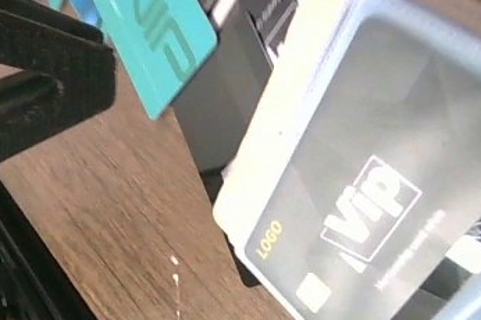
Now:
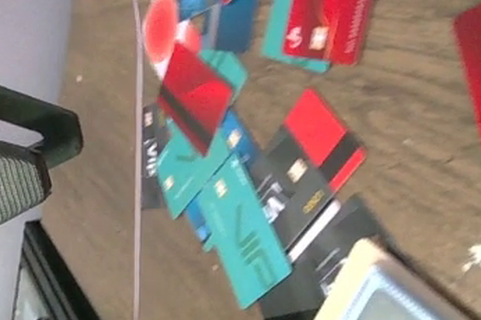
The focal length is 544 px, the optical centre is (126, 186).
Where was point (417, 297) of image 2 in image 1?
[448, 14]
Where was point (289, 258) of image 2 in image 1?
[214, 19]
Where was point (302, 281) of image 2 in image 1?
[235, 52]
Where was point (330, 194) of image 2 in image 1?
out of view
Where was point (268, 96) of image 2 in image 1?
out of view
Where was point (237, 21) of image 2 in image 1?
out of view
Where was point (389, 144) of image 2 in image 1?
out of view
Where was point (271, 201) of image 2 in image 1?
out of view
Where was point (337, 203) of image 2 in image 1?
out of view
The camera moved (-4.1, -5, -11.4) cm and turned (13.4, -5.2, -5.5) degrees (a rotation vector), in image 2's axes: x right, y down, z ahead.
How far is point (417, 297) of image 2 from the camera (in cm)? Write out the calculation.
Same point in image 1: (448, 14)
Lens distortion: small
Without the rotation = (448, 14) rotated by (-13.4, 5.2, 5.5) degrees = (514, 174)
Shift in y = 174 - 297 = -123 px
Pixels from centre = 174 - 186 = -12 px
Depth = (focal length * move down - pixels from centre * move ahead) / shift = (544 * (-5) - (-12) * (-11.4)) / (-123) = (-2720 - 136.8) / (-123) = -2856.8 / (-123) = 23.2 cm
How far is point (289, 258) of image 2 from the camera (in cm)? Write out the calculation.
Same point in image 1: (214, 19)
Lens distortion: small
Without the rotation = (214, 19) rotated by (-13.4, 5.2, 5.5) degrees = (270, 160)
Shift in y = 160 - 258 = -98 px
Pixels from centre = 160 - 186 = -26 px
Depth = (focal length * move down - pixels from centre * move ahead) / shift = (544 * (-5) - (-26) * (-11.4)) / (-98) = (-2720 - 296.4) / (-98) = -3016.4 / (-98) = 30.8 cm
